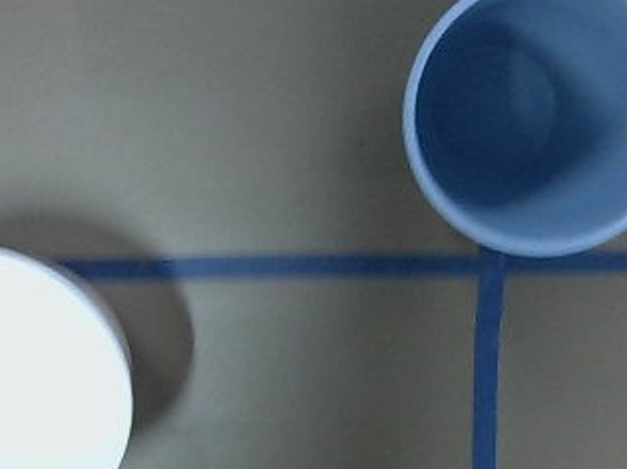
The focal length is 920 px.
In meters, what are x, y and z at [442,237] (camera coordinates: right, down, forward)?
(0.051, 0.001, 0.365)

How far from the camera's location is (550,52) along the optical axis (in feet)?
1.087

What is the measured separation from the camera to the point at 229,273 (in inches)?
14.63

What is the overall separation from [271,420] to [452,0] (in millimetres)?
181

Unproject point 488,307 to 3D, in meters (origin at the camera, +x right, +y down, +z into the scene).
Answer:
(0.070, 0.029, 0.369)

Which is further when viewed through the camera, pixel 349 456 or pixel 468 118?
pixel 349 456

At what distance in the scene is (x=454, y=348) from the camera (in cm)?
37.2

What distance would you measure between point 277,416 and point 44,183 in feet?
0.436

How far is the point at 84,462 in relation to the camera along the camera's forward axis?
14.45 inches

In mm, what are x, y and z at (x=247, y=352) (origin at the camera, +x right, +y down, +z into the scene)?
(-27, 49, 377)

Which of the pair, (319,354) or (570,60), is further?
(319,354)

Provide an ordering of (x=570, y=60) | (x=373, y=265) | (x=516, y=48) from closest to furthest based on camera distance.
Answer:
(x=570, y=60), (x=516, y=48), (x=373, y=265)

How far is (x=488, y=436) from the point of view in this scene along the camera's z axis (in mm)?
377

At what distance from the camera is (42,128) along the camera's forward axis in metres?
0.366

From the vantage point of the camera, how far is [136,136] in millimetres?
365

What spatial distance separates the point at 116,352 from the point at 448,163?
14.2cm

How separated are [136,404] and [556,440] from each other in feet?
0.574

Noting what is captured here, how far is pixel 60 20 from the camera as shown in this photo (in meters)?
0.360

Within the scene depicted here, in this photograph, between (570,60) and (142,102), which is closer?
(570,60)

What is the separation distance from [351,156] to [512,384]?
0.114m

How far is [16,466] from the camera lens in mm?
384

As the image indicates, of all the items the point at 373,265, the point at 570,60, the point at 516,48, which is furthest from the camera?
the point at 373,265

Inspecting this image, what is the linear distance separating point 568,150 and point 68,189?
19.3 cm
